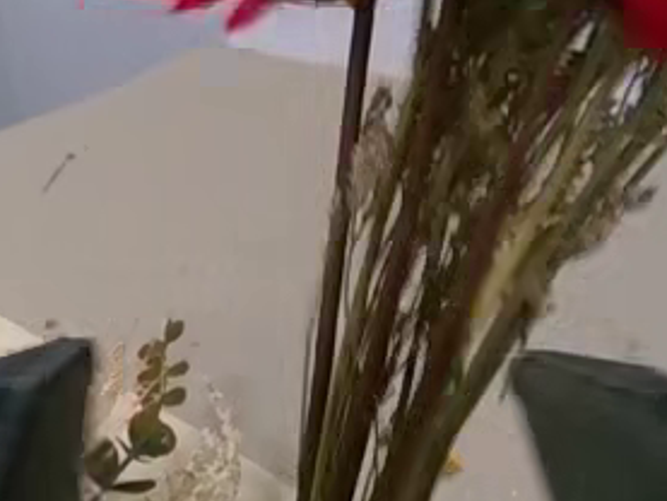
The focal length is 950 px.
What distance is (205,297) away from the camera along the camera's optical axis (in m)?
0.48

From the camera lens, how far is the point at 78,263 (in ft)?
1.72

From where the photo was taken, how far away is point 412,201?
112 mm

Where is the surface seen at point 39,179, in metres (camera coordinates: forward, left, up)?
(0.637, 0.202, 0.049)

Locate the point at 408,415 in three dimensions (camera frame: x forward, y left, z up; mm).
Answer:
(122, -9, -21)

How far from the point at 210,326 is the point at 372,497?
1.106 ft

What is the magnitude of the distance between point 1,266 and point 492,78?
0.47 meters

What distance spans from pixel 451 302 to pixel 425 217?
0.01 metres

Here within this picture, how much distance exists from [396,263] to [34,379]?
4.8cm

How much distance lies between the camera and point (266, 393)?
40.0 centimetres

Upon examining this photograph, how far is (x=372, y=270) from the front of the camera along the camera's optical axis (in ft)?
0.38

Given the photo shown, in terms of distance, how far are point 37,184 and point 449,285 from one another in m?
0.56

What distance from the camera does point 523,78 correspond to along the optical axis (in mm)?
106

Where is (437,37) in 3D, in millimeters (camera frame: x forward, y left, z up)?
(106, -11, 23)

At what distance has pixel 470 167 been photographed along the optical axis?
10.9 cm

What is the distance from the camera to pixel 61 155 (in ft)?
2.21

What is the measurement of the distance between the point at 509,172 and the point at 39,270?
45.0 cm

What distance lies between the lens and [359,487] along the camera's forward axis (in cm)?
13.0
